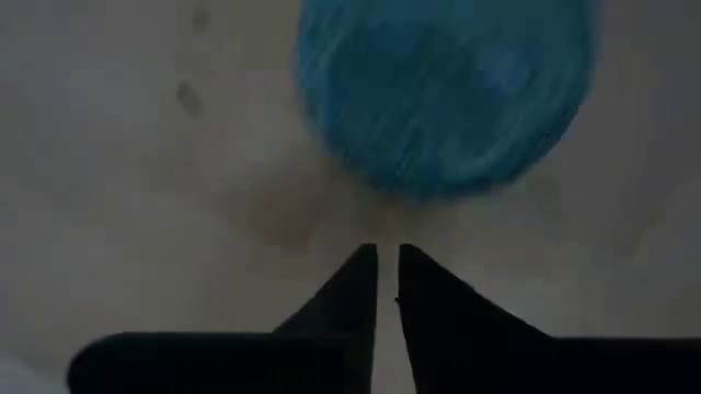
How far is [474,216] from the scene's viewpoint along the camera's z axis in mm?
117

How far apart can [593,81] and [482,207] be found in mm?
51

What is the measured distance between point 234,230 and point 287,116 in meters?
0.043

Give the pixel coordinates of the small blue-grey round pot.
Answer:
(449,92)

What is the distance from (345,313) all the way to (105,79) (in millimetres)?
116

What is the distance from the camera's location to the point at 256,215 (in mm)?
122

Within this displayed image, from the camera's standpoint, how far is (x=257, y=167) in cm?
11.9

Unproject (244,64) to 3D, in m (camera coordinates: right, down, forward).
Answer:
(-0.035, -0.044, 0.115)

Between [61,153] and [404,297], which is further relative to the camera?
[61,153]

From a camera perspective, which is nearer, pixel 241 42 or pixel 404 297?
pixel 404 297

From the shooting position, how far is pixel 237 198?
0.121 metres

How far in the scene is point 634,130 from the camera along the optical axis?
111 mm

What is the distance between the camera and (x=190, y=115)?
11.8cm

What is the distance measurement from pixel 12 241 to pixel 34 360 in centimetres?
4.7

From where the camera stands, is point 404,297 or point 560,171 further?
point 560,171

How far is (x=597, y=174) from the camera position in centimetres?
11.3

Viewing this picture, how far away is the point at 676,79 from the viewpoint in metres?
0.108

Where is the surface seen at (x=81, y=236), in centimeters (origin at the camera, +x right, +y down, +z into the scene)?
(-9.8, 1.4, 12.7)
